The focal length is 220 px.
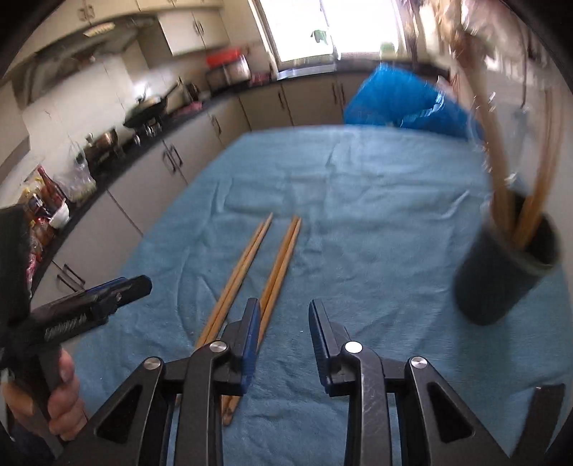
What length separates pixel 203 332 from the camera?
203 mm

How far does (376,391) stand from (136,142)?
1315 mm

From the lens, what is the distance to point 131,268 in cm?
30.2

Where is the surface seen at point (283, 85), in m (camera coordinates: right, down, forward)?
(0.003, -1.061, 1.144)

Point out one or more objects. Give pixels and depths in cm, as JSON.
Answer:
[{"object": "blue cloth-covered table", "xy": [376, 201], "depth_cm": 26.4}]

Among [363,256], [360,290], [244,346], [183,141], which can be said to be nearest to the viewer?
[244,346]

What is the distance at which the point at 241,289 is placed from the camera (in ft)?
0.75

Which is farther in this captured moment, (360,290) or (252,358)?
(360,290)

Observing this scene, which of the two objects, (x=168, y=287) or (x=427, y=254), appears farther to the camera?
(x=168, y=287)

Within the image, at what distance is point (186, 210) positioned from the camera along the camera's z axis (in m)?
0.36

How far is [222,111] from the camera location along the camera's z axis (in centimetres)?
121.5

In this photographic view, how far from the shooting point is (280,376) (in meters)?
0.16

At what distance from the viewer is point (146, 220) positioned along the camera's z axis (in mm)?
914

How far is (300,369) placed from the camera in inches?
6.35

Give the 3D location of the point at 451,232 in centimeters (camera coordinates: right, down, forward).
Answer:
(19.8, -1.9, 20.1)

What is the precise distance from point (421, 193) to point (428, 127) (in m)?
0.30

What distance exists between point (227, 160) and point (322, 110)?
3.556 ft

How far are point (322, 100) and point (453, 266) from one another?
136.0cm
